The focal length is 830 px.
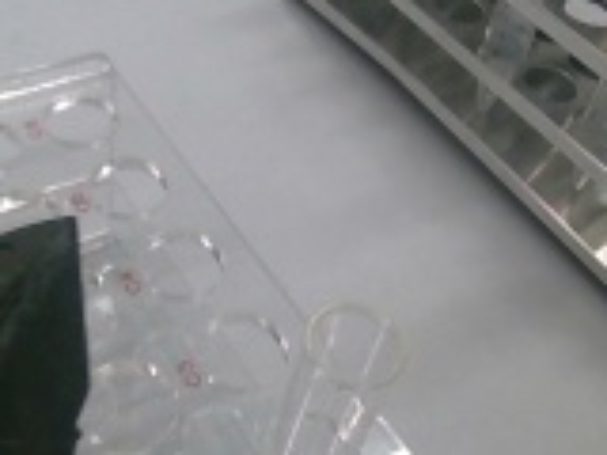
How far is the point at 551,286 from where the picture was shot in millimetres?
279

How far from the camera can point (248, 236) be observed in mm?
271

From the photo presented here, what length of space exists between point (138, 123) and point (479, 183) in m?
0.153

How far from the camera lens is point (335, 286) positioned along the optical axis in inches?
10.36

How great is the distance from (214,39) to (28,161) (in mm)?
171

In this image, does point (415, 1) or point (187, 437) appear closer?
point (187, 437)

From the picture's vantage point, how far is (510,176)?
29.1cm

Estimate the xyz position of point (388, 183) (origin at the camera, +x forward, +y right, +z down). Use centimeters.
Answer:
(29.9, 3.1, -1.5)

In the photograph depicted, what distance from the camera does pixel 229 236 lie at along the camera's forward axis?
0.582 feet

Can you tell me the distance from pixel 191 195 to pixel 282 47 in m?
0.175

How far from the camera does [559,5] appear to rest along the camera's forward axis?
0.853 feet

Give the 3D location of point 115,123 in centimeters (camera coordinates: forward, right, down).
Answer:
(19.3, -4.4, -2.4)

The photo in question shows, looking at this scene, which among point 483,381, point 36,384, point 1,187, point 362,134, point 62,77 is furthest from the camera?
point 362,134

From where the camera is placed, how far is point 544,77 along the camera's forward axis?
277mm

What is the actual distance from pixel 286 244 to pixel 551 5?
112mm

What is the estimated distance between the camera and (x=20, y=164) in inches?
7.07

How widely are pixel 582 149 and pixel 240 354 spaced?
152 mm

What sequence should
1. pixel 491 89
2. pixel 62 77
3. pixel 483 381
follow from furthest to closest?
pixel 491 89, pixel 483 381, pixel 62 77

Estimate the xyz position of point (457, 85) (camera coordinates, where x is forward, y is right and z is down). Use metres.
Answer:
(0.307, 0.057, -0.052)

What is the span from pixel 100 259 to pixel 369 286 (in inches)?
4.61

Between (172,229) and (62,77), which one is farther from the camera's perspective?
(62,77)

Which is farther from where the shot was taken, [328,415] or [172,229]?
[172,229]

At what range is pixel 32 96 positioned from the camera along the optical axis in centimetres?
19.4
